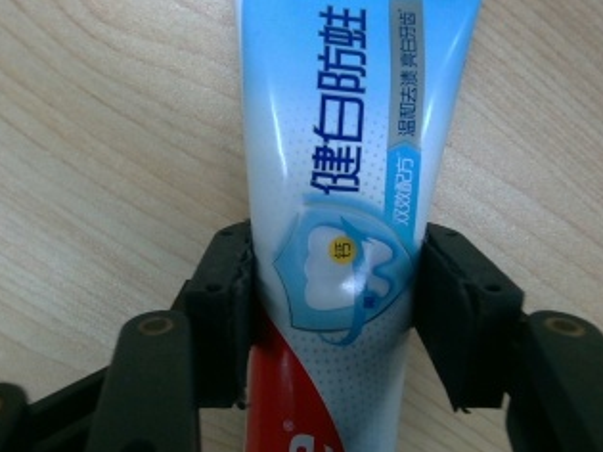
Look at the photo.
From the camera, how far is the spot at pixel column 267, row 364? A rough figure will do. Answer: 8 cm, roughly.
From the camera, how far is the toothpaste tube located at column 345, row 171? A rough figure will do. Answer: 8 cm, roughly.
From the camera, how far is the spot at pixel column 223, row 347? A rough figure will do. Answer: 7 cm, roughly.
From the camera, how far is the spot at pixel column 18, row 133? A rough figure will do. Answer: 11 cm, roughly.
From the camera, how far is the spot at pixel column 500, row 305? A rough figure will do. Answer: 7 cm, roughly.
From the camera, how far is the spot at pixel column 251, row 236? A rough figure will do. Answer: 8 cm, roughly.
